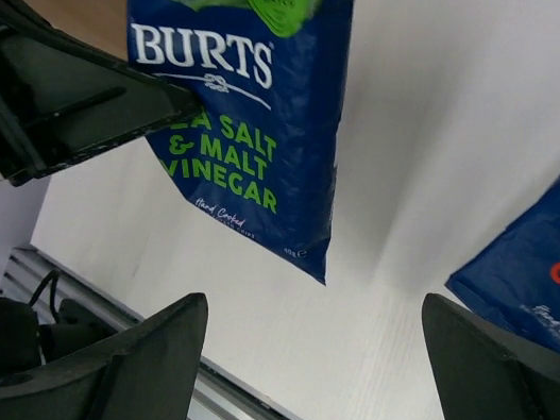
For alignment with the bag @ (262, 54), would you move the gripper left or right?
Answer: Left
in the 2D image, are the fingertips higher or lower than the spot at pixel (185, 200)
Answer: Lower
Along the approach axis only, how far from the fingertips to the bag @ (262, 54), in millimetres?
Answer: 96 millimetres
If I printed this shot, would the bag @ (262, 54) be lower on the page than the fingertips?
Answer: No
